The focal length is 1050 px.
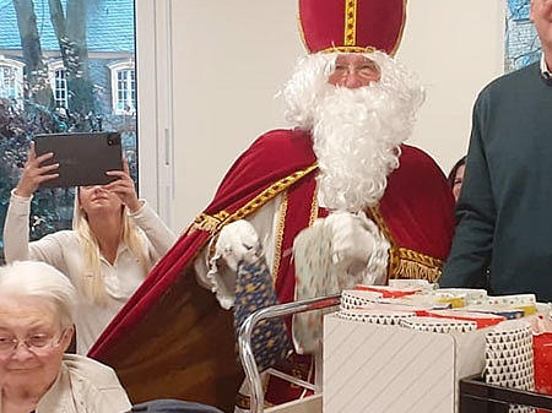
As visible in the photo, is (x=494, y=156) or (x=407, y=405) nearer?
(x=407, y=405)

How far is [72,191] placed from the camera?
16.6 feet

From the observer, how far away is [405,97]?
2607 millimetres

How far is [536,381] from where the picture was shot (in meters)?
1.65

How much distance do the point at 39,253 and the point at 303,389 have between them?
1210mm

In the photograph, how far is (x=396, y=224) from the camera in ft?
8.20

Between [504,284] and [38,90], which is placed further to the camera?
[38,90]

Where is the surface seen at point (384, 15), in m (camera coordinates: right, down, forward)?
(0.27, -0.47, 2.62)

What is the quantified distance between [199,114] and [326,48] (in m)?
2.30

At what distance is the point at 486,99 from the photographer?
241 cm

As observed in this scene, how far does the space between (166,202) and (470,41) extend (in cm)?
171

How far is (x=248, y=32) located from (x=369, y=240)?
2.70 m

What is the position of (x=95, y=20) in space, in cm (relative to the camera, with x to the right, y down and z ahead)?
(-84, -87, 499)

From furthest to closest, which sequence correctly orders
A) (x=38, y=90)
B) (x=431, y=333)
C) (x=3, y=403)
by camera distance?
(x=38, y=90)
(x=3, y=403)
(x=431, y=333)

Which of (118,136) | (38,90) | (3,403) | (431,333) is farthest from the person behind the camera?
(38,90)

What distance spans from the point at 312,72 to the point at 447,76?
2749 mm

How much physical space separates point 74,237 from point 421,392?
1.94m

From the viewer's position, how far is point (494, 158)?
7.68 ft

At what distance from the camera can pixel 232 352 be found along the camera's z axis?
2.67m

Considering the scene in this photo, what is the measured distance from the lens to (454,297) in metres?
1.87

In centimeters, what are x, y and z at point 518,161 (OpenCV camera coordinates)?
(53, -10, 228)

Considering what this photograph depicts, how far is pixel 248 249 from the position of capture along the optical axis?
93.2 inches
